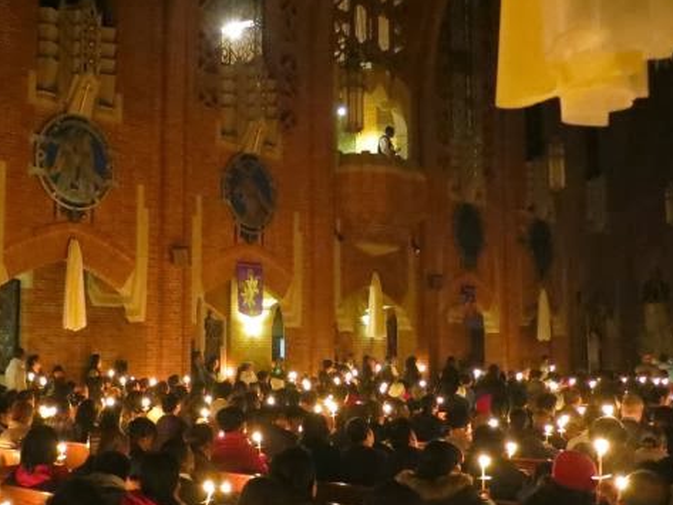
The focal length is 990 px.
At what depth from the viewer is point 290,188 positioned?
2133cm

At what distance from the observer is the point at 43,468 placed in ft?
25.7

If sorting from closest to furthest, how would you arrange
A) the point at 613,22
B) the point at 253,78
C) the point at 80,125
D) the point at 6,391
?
the point at 613,22
the point at 6,391
the point at 80,125
the point at 253,78

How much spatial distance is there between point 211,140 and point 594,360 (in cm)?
1742

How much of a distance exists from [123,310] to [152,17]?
19.3ft

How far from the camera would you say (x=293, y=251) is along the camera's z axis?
21204 mm

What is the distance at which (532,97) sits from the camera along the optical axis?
3261mm

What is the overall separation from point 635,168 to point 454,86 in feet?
32.6

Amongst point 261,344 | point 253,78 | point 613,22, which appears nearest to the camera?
point 613,22

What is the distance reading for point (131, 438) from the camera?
26.0ft

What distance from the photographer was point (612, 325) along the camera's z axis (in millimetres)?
32575

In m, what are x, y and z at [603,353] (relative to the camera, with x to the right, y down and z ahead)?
(8.54, 3.24, 32.30)

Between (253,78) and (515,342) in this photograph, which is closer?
(253,78)

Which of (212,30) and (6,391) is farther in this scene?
(212,30)

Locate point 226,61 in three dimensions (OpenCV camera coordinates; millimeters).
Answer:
(-2241, -3890, 20058)

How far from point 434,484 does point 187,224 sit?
13.0 metres

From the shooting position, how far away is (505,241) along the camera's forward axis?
2774 cm

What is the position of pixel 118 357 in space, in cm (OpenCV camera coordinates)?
(-442, 214, 1980)

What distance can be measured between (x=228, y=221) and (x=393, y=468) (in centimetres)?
1221

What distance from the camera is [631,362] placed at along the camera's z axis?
32.9 meters

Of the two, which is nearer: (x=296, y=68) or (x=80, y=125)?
(x=80, y=125)

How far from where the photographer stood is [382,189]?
886 inches

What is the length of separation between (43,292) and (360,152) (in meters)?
7.77
